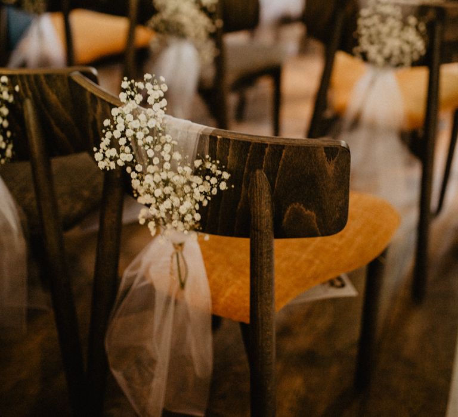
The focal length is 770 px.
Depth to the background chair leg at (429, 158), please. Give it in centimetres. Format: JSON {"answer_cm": 192}
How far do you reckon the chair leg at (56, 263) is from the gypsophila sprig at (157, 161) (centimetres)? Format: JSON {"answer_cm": 39}
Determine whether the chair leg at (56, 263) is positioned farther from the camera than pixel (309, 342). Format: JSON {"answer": false}
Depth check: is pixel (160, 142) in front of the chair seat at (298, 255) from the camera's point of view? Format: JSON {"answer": true}
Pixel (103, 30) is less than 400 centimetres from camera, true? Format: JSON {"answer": true}
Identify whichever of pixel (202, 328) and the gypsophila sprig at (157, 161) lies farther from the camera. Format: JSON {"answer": "pixel (202, 328)"}
